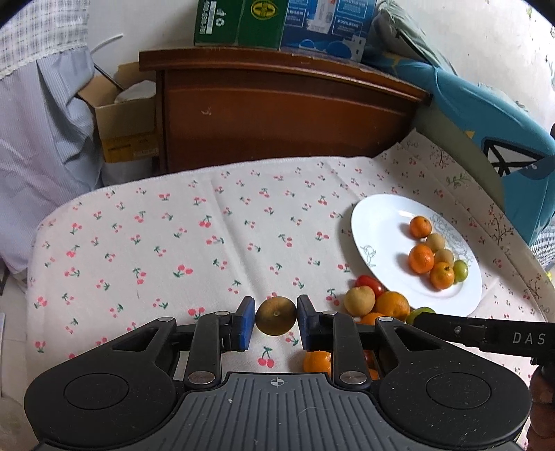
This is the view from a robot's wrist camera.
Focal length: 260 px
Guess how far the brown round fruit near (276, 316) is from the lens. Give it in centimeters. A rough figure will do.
Its depth is about 14 cm.
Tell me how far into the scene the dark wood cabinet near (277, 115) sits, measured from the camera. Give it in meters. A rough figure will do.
Somewhere near 0.36 m.
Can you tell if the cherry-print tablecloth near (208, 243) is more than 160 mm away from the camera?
Yes
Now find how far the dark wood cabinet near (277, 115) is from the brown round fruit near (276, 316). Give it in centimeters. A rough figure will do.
I'd say 32 cm.
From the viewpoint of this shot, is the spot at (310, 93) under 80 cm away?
Yes
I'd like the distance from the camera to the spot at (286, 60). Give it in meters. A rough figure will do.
Maybe 0.29 m.
